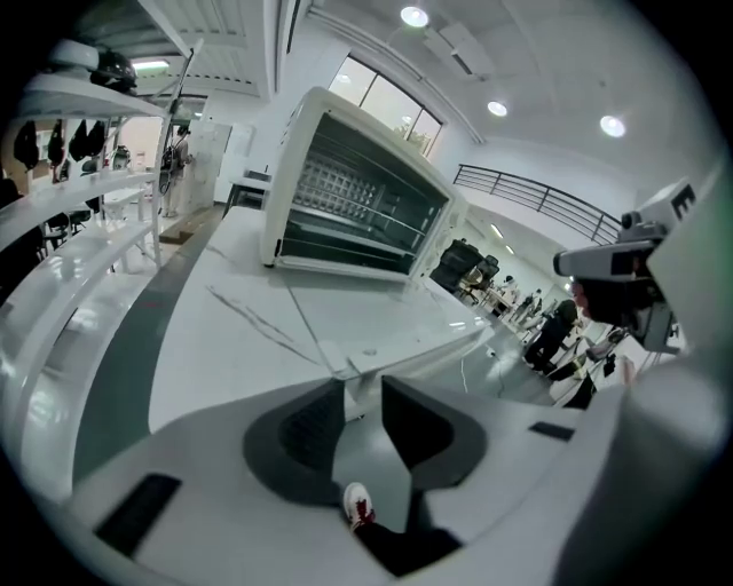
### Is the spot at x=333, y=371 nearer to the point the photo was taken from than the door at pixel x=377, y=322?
Yep

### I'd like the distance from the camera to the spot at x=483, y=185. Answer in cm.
392 cm

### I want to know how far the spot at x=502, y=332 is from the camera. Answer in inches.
117 in

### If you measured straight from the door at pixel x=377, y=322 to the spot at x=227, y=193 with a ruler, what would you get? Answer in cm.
411 cm

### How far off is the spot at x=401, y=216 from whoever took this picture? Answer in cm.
46 cm

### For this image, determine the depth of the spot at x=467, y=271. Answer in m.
1.92 m

